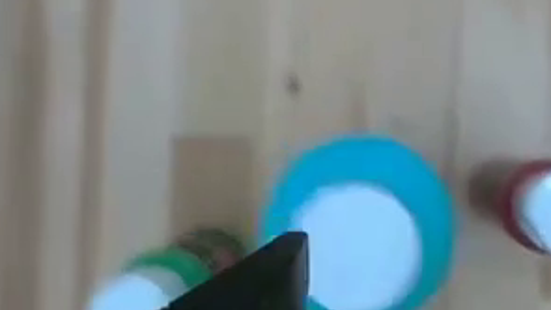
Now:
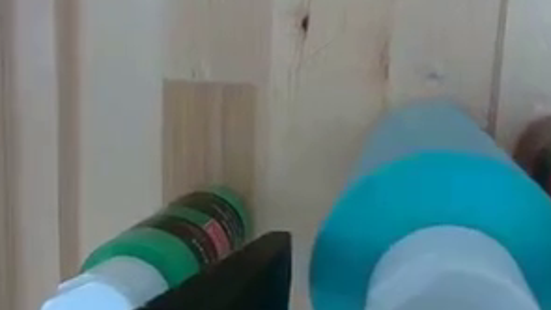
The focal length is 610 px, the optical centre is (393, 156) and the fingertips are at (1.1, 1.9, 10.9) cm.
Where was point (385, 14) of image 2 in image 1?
[360, 76]
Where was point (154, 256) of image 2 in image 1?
[176, 263]
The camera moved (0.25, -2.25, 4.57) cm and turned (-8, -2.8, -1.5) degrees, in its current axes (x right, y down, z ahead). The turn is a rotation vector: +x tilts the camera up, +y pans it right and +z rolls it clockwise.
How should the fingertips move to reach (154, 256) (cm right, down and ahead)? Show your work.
Same point in image 1: (176, 263)
Lens distortion: small
Without the rotation = (176, 263) rotated by (8, 2.8, 1.5) degrees = (210, 171)
Shift in y = 171 − 256 = -85 px
Pixels from centre = 171 − 156 = 15 px
Depth = (focal length × move down − pixels from centre × move ahead) / shift = (610 × (-2.25) − 15 × 4.57) / (-85) = (-1372.5 − 68.55) / (-85) = -1441.05 / (-85) = 17.0 cm
Right of the camera = (x − centre x) × depth / focal length = (154 − 393) × 17.0 / 610 = -6.7 cm
Down from the camera = (y − centre y) × depth / focal length = (256 − 156) × 17.0 / 610 = 2.8 cm
Offset = (right, down, depth) − fingertips = (-6.7, 2.8, 17.0) − (1.1, 1.9, 10.9) = (-7.8, 0.9, 6.1) cm
Is that point where the fingertips would close? no
